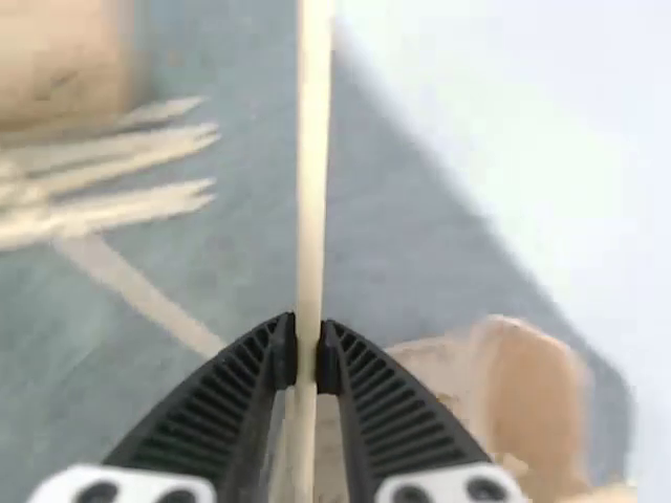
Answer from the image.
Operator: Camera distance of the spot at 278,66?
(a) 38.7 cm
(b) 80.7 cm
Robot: a
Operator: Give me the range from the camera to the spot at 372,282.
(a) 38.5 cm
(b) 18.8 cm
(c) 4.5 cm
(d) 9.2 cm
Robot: a
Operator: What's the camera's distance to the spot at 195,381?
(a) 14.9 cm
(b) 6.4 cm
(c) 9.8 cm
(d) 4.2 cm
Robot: c
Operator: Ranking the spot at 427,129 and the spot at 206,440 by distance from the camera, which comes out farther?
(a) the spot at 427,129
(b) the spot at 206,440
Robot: a
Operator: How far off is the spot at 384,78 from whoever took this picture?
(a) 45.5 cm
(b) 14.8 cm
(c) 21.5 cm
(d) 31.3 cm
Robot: a
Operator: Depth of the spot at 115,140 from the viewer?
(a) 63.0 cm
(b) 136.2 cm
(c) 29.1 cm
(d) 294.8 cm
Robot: c
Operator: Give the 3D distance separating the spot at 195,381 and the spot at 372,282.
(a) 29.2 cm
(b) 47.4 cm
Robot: a
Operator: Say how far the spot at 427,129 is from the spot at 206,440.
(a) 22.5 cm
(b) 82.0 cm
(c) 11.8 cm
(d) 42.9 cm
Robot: d
